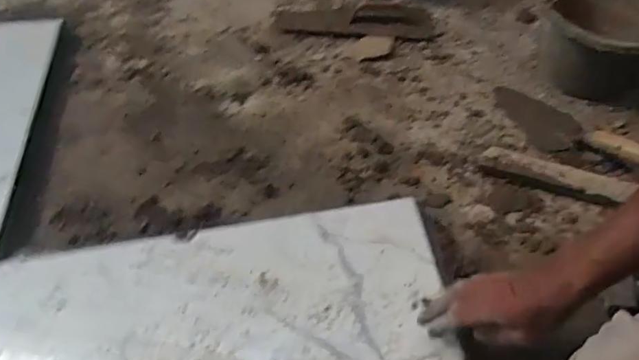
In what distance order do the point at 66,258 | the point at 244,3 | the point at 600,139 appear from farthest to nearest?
the point at 244,3
the point at 600,139
the point at 66,258

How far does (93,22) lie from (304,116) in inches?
17.87

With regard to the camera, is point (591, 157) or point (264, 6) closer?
point (591, 157)

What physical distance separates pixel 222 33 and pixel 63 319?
580 mm

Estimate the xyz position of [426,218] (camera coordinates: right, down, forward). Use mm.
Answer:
(148, 51, 723)

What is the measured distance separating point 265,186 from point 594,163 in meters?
0.49

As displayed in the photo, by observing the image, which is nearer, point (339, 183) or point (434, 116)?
point (339, 183)

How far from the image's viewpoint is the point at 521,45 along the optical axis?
988 mm

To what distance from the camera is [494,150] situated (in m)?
0.77

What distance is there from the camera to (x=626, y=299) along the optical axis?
59.7 centimetres

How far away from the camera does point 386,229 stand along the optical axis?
68.1 centimetres

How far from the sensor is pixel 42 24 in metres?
0.98

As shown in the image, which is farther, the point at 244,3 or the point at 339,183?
the point at 244,3

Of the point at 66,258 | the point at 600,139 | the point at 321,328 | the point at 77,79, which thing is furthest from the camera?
the point at 77,79

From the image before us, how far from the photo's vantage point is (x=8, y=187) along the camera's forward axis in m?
0.76

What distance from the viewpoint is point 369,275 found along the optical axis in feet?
2.09

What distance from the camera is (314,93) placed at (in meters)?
0.90

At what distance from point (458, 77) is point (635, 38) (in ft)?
1.09

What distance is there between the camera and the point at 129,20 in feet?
3.42

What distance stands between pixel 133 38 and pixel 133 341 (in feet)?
2.09

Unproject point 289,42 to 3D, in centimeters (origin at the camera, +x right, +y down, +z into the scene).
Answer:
(-4.7, -24.7, 98.5)

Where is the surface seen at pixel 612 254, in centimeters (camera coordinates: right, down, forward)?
(26.0, 6.6, 44.9)

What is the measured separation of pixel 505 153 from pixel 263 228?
1.191ft
